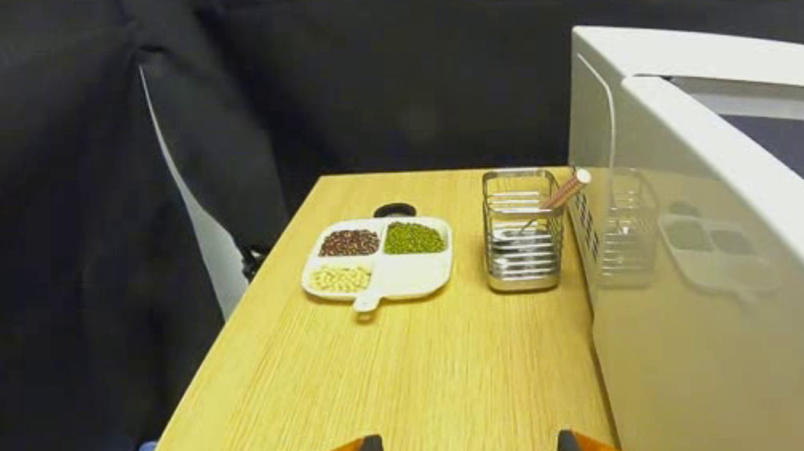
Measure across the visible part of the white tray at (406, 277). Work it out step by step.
Physical span ≈ 16.1 cm
Edge pixels: (302, 271), (451, 258)
Apparent span = sqrt((451 - 302)^2 + (271 - 258)^2) = 150 px
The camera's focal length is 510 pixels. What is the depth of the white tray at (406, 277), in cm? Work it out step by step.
Distance = focal length * physical span / apparent span = 510 * 16.1 / 150 = 54.7 cm
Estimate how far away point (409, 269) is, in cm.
52.2
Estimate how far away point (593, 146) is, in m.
0.42
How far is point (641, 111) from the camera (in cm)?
27.6
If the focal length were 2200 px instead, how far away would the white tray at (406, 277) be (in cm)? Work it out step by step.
Distance = focal length * physical span / apparent span = 2200 * 16.1 / 150 = 236.1 cm
